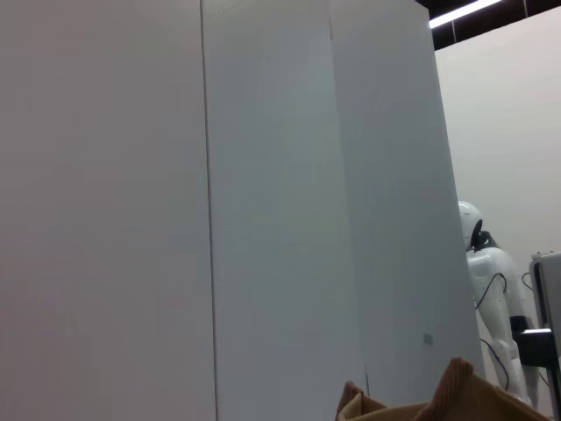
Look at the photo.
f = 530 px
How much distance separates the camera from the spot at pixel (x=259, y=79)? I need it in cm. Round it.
88 centimetres.

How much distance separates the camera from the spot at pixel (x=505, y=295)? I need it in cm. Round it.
218 centimetres.

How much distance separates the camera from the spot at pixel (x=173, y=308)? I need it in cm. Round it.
61 centimetres.

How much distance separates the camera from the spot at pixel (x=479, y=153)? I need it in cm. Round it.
343 centimetres.

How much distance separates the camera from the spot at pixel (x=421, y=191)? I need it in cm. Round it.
120 centimetres.

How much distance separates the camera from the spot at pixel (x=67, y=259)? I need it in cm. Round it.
53 centimetres.

